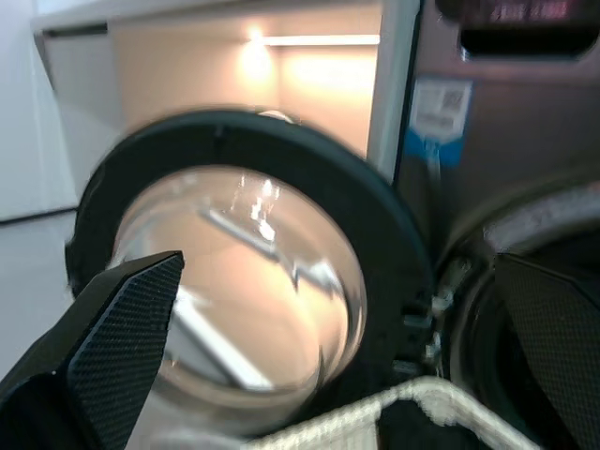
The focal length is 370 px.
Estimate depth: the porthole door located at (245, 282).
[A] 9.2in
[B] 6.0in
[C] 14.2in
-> [C]
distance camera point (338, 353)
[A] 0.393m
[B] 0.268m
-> [A]
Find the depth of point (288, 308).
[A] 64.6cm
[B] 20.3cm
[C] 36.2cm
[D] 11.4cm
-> [C]
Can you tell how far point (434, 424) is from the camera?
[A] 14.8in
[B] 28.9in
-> [A]
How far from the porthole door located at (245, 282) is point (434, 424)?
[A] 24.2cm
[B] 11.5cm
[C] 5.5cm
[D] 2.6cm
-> [A]
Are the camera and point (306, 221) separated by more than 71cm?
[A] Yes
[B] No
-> [B]
